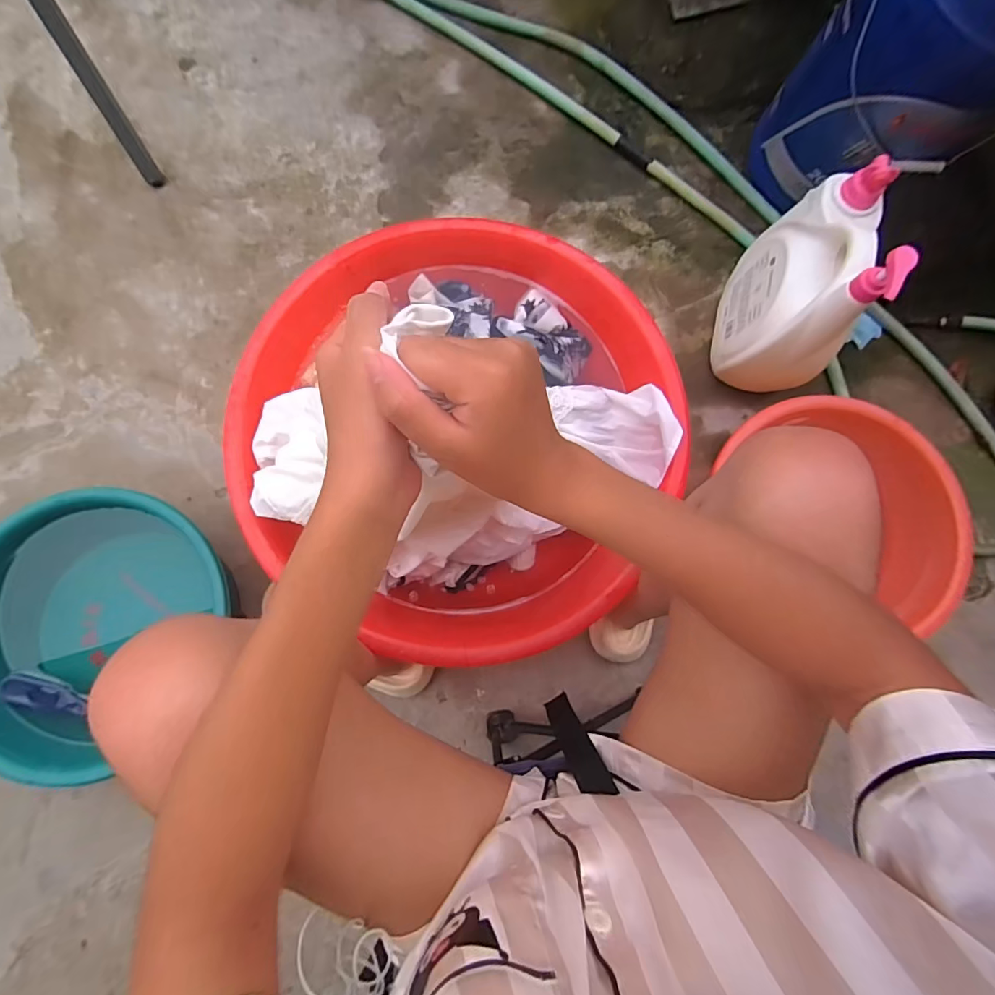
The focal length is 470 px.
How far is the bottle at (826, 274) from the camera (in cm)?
67.3
